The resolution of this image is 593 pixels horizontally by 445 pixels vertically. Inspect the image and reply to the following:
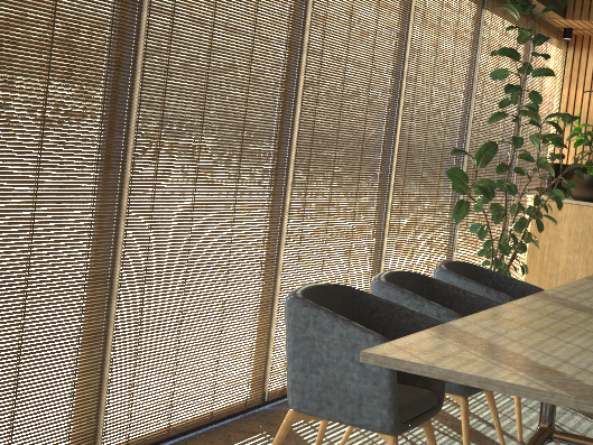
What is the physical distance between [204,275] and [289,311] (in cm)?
91

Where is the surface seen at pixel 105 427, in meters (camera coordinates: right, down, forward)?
(-0.86, 0.94, 4.70)

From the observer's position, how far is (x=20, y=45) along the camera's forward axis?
3.91 metres

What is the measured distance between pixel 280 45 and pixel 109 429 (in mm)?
2233

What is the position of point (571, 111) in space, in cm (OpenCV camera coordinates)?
(302, -122, 1070)

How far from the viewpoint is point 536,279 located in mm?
10334

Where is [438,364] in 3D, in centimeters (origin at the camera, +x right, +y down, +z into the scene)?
(48, 48, 331)

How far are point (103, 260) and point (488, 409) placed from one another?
3.01 meters

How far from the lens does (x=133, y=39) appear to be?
14.7 ft

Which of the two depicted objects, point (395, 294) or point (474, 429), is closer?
point (395, 294)

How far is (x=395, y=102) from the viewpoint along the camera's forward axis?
6957 mm

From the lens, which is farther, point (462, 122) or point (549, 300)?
point (462, 122)

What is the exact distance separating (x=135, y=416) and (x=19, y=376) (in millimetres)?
846

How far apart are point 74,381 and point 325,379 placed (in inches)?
43.0

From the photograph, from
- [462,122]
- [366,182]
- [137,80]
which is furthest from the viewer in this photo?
[462,122]

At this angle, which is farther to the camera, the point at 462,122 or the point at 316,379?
the point at 462,122

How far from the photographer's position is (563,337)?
13.3 feet

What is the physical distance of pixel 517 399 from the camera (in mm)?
5815

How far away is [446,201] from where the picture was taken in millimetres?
8115

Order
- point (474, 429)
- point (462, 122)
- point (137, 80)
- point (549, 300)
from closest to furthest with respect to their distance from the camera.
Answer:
1. point (137, 80)
2. point (549, 300)
3. point (474, 429)
4. point (462, 122)

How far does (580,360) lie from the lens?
11.9ft

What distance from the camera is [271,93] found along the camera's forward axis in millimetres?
5522

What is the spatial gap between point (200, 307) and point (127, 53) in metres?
1.44
